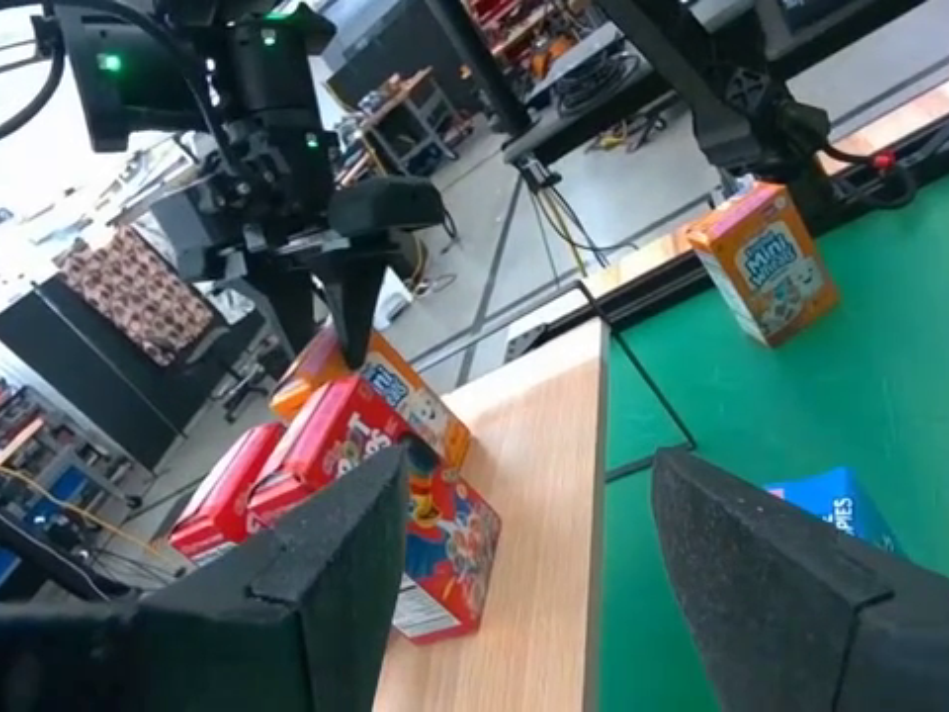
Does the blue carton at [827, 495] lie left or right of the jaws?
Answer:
right
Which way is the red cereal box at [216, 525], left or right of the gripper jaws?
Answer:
left
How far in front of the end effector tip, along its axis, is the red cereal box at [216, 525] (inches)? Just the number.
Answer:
6.4
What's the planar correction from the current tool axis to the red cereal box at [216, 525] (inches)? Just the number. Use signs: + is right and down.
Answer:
-5.2, 4.8
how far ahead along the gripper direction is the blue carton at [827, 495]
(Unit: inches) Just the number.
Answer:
5.5
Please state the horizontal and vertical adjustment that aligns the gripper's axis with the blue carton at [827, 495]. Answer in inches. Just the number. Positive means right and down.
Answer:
5.5, 3.6
